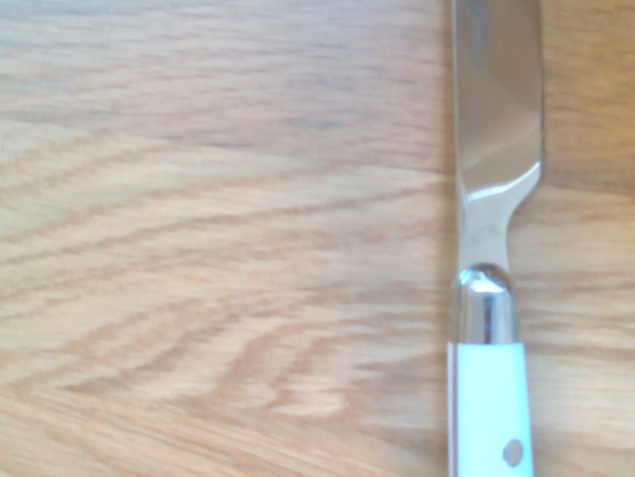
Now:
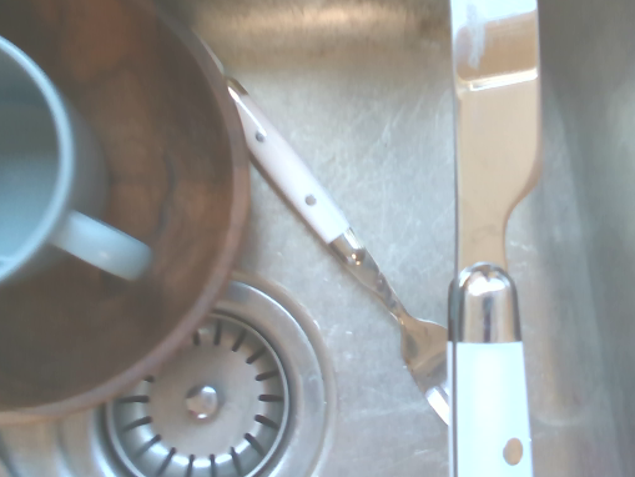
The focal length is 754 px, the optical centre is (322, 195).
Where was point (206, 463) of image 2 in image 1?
out of view
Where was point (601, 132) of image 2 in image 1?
out of view
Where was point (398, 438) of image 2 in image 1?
out of view
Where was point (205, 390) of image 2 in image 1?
out of view
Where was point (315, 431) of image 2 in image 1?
out of view
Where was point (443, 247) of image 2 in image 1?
out of view
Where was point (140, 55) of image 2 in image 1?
out of view
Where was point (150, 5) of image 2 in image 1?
out of view
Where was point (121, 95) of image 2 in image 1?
out of view
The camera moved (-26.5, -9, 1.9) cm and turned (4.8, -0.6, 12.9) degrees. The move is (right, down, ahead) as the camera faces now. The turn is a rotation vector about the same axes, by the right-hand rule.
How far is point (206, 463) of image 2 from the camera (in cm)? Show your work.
Match in image 1: out of view, so can't triangulate
Depth by eye ≈ 32.1 cm
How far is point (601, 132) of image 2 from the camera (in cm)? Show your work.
Match in image 1: out of view, so can't triangulate
Depth by eye ≈ 28.3 cm
